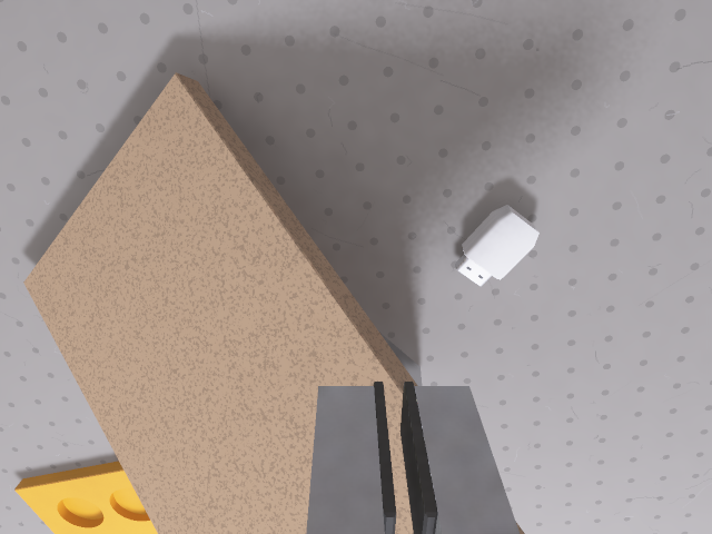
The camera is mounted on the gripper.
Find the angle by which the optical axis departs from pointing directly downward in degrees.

28°

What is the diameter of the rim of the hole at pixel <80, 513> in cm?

3.0 cm

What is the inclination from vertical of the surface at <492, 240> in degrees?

89°

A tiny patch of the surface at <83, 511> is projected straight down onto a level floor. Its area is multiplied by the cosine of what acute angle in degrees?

1°

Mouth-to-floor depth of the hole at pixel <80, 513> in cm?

0.6 cm

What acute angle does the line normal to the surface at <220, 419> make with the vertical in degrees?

32°

